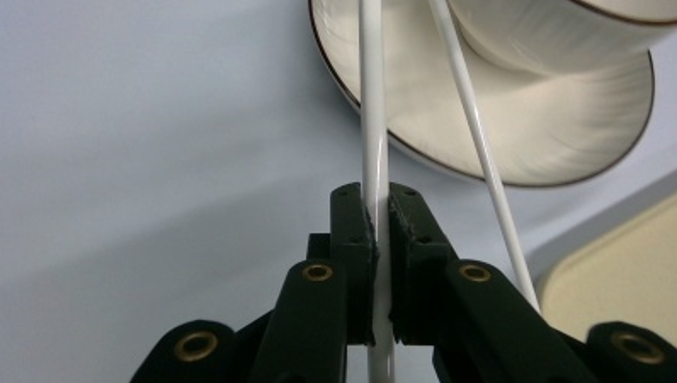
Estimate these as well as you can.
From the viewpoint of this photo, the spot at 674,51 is 251 millimetres away.
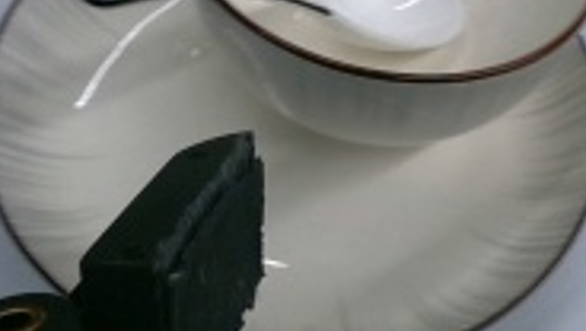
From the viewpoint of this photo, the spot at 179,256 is 72 millimetres away.
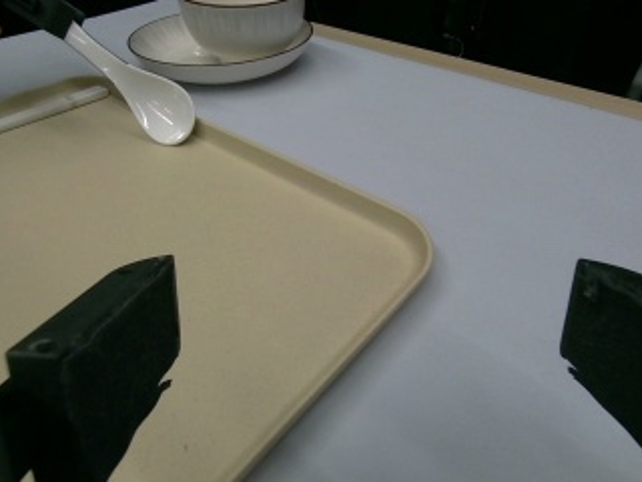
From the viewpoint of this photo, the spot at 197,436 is 167 millimetres away.
